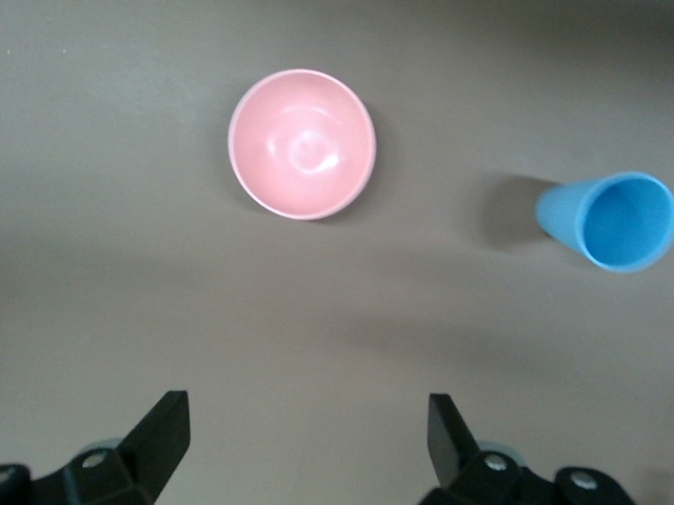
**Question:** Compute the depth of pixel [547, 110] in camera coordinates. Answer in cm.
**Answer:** Around 42.3 centimetres

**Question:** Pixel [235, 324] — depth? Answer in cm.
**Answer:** Around 47.4 centimetres

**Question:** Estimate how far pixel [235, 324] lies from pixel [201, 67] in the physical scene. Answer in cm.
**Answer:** Around 28.0 centimetres

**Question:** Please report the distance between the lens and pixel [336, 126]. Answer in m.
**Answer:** Around 0.407 metres

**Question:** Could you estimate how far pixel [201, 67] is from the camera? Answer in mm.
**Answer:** Around 416 millimetres

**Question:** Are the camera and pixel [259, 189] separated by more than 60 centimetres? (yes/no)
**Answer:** No

